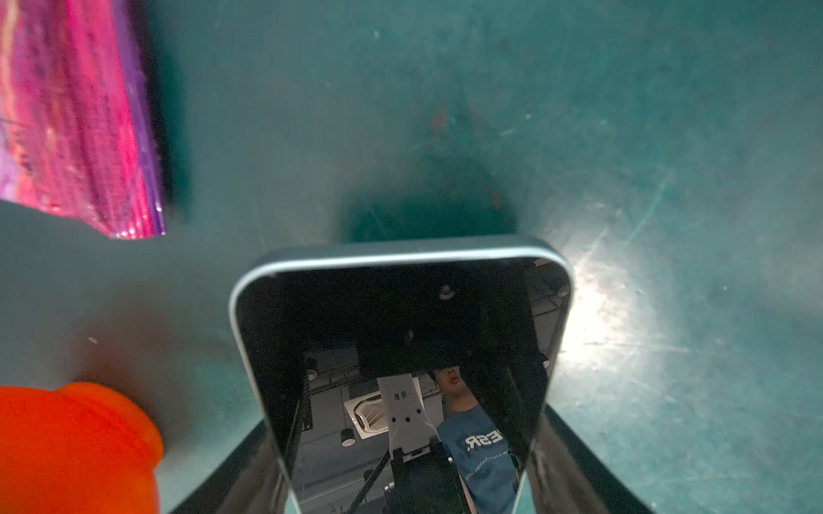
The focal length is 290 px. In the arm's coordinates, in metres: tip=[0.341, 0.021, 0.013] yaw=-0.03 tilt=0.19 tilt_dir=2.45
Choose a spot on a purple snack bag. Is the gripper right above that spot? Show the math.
Purple snack bag: pixel (76, 111)
Spot straight below the gripper: (403, 413)
Error right in the picture ≈ -0.076 m
Error up in the picture ≈ 0.085 m
Picture right, in the arm's axes = (cos(yaw), sin(yaw)) = (cos(-0.03), sin(-0.03)) = (1.000, -0.030)
Picture up, in the arm's axes = (-sin(yaw), cos(yaw)) = (0.030, 1.000)
Move = error right × picture right + error up × picture up = -0.076 × (1.000, -0.030) + 0.085 × (0.030, 1.000) = (-0.073, 0.087) m
Goal = tip + move = (0.341, 0.021) + (-0.073, 0.087) = (0.268, 0.108) m
Distance to move = √((-0.073)² + 0.087²) = 0.114 m
Lined up (within 0.02 m)? 0.114 ≥ 0.02, so no
